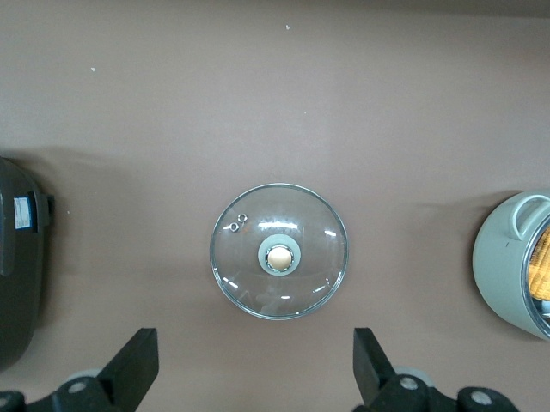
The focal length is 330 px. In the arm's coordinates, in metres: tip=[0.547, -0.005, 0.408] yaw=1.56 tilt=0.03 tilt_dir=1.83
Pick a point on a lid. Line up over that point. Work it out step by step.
Lid: at (279, 240)
Where the gripper would land: (266, 226)
Gap right in the image ≈ 0.022 m
Gap up in the image ≈ -0.025 m
Image right, in the arm's axes = (cos(yaw), sin(yaw)) = (cos(1.56), sin(1.56)) = (0.011, 1.000)
Image up, in the arm's axes = (-sin(yaw), cos(yaw)) = (-1.000, 0.011)
Move = gap right * image right + gap up * image up = 0.022 * (0.011, 1.000) + (-0.025) * (-1.000, 0.011) = (0.025, 0.022) m
Goal = tip + move = (0.547, -0.005) + (0.025, 0.022) = (0.572, 0.017) m
Distance to move = sqrt(0.025^2 + 0.022^2) = 0.033 m
Lined up already (within 0.02 m)? 0.033 >= 0.02, so no
